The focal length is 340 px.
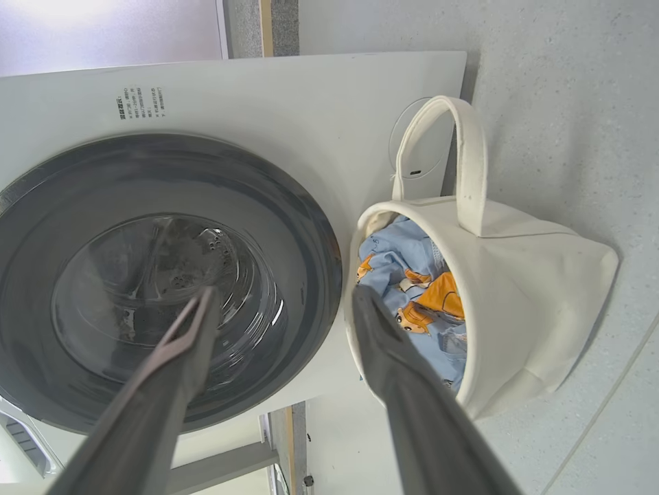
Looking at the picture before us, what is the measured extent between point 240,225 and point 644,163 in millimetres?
428

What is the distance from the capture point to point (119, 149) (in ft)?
0.98

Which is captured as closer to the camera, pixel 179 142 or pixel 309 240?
pixel 179 142

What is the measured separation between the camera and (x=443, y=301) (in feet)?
1.26

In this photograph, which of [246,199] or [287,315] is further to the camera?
[287,315]

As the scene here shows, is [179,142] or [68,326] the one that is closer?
[179,142]

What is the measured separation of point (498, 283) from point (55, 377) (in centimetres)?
53.9

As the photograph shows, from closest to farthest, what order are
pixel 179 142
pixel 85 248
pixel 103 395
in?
pixel 179 142, pixel 85 248, pixel 103 395

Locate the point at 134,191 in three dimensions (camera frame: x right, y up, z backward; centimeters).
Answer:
(-20.6, 5.9, -33.3)

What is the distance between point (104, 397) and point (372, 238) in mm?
443

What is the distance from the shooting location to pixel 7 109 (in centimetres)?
28.1

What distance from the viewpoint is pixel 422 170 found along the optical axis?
495 millimetres

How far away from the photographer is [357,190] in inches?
18.50

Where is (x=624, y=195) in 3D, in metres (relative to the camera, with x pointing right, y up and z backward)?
(0.310, 0.055, -0.386)

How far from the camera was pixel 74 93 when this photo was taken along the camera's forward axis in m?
0.30

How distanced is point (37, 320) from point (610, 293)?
662 millimetres

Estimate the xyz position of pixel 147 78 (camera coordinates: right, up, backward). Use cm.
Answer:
(-18.4, 17.1, -31.8)

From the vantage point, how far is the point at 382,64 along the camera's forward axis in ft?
1.33

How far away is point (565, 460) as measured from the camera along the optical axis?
1.606 ft

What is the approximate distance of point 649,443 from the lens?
1.277 feet

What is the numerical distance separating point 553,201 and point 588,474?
1.162 feet

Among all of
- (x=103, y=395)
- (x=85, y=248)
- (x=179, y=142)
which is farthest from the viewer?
(x=103, y=395)

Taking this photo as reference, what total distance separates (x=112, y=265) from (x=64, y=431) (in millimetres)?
301
